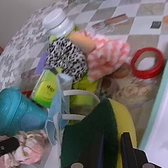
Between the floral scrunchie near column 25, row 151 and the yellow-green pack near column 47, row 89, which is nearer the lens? the floral scrunchie
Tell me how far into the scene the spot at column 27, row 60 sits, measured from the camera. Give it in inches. around 18.7 inches
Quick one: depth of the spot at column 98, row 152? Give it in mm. around 88 millimeters
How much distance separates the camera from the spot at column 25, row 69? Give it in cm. around 45.1 centimeters
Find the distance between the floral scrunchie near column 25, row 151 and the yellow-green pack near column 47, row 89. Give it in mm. around 128 millimeters
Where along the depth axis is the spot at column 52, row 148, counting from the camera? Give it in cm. around 25.8 centimeters
